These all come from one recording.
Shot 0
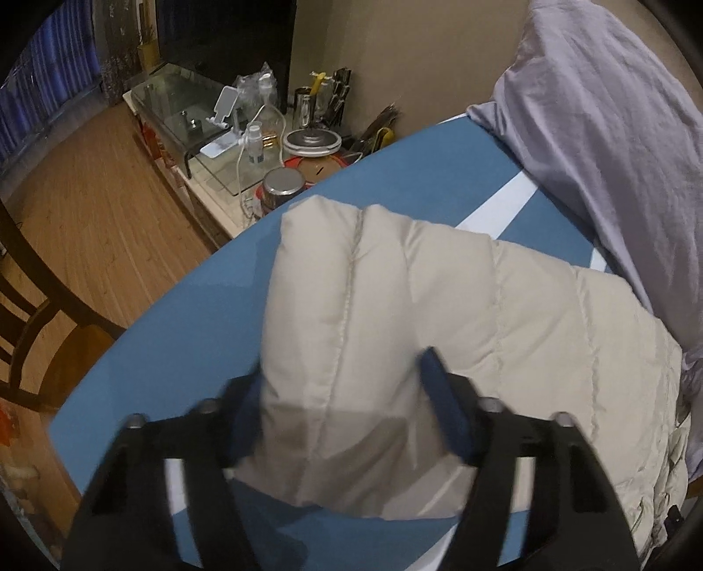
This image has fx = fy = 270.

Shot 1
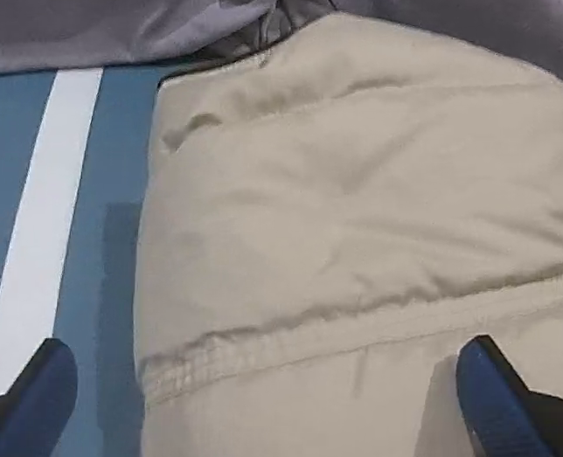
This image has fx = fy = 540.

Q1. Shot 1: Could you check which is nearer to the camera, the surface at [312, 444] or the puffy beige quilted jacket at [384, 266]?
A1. The nearer one is the surface at [312, 444].

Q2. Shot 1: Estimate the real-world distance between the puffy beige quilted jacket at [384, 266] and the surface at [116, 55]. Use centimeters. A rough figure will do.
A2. Around 24 cm, point to point.

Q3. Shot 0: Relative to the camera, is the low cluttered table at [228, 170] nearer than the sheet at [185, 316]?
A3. No

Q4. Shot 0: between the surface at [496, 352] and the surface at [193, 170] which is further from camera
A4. The surface at [193, 170] is more distant.

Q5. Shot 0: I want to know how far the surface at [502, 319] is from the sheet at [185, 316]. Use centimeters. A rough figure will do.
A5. About 17 cm.

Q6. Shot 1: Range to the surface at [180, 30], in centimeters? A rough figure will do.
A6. I'd say 30 cm.

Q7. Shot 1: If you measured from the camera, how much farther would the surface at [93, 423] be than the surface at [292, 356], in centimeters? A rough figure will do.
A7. by 7 cm

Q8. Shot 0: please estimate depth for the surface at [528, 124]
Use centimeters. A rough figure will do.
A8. The surface at [528, 124] sits about 22 cm away.

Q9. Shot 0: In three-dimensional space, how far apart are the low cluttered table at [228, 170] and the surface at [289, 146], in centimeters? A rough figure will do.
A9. It's about 18 cm.

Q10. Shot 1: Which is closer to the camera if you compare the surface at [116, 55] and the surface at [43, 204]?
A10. Should be the surface at [43, 204].

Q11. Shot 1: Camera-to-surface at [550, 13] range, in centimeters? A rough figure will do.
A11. About 28 cm.

